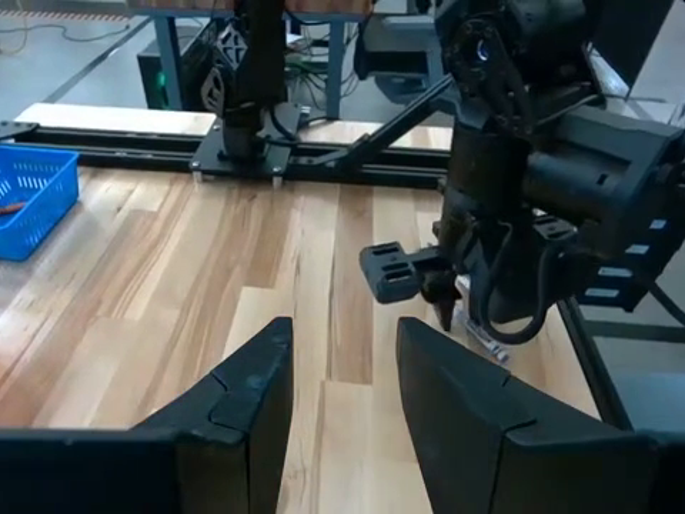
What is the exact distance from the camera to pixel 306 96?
2.501 meters

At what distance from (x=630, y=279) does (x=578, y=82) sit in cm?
50.1

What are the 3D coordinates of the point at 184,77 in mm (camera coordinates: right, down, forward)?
(-577, -654, 1649)

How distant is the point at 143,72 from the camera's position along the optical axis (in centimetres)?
201.4

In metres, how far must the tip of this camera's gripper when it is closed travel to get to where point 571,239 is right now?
0.231

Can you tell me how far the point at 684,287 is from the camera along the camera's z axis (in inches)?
70.91

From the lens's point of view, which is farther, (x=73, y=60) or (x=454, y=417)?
(x=73, y=60)

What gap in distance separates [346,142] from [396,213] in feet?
0.613

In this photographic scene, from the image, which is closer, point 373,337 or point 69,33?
point 373,337

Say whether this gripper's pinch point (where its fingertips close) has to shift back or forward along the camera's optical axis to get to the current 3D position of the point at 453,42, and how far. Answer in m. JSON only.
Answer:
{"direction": "forward", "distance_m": 0.173}

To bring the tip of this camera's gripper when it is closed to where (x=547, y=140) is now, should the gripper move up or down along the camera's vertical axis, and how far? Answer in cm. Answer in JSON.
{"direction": "up", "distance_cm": 8.8}

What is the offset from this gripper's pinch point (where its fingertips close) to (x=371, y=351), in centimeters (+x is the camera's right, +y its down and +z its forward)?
(2.4, 6.5, 30.8)

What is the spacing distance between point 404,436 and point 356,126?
52.4 cm

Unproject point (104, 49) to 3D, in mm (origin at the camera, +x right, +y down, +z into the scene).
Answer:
(-1829, -1600, 3418)

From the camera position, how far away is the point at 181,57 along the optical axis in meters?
1.616

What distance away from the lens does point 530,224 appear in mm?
320

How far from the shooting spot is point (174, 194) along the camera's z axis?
581 millimetres

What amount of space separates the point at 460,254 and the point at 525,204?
5.7cm

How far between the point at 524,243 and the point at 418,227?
0.239 meters

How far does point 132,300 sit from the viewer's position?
44.4cm

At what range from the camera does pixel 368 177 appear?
0.615 metres

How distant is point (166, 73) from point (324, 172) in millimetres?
1228

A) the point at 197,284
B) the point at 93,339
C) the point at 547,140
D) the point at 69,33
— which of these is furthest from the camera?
the point at 69,33

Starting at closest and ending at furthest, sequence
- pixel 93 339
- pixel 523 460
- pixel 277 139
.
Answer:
pixel 523 460 < pixel 93 339 < pixel 277 139

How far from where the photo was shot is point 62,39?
3.565 metres

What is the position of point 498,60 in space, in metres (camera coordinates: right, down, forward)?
(0.087, -0.110, 0.266)

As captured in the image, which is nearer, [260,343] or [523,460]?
[523,460]
